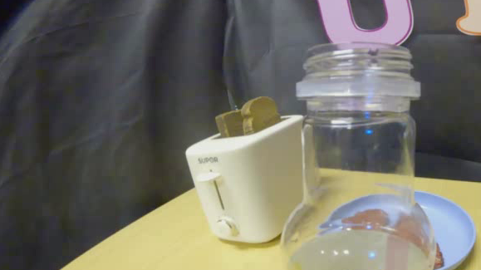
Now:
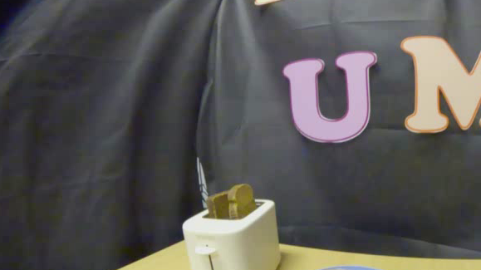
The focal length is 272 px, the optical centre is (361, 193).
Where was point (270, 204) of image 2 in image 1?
[297, 118]
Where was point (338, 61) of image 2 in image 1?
out of view
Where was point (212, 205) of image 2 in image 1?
[223, 124]
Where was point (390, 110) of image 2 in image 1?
[437, 15]
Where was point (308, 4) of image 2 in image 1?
out of view
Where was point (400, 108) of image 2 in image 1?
[447, 12]
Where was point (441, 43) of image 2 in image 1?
out of view
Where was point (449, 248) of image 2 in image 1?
out of view
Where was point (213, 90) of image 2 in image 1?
[236, 22]
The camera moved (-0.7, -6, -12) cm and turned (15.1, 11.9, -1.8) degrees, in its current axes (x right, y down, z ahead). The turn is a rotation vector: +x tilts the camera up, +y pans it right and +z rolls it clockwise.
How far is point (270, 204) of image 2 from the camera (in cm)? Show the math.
In image 1: (297, 118)
Lens distortion: too large to triangulate
Depth by eye ≈ 55.2 cm
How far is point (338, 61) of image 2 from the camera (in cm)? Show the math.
In image 1: out of view, so can't triangulate
Depth by eye ≈ 75.4 cm
